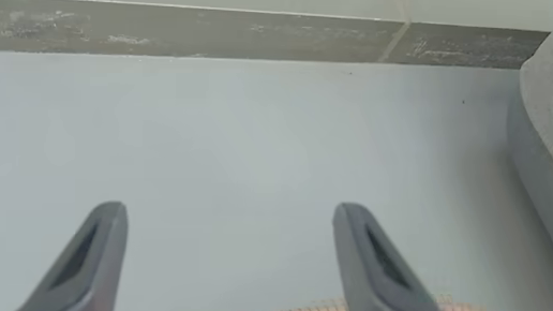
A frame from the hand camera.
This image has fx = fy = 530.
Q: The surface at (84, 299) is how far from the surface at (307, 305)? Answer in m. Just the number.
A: 0.425
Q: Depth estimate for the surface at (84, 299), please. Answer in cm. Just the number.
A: 8.3
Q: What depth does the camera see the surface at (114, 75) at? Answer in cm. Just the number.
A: 57.3
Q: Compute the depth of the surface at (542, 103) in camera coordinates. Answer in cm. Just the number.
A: 57.6
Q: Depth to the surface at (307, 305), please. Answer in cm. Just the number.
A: 48.9
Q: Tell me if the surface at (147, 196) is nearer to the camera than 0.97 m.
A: yes
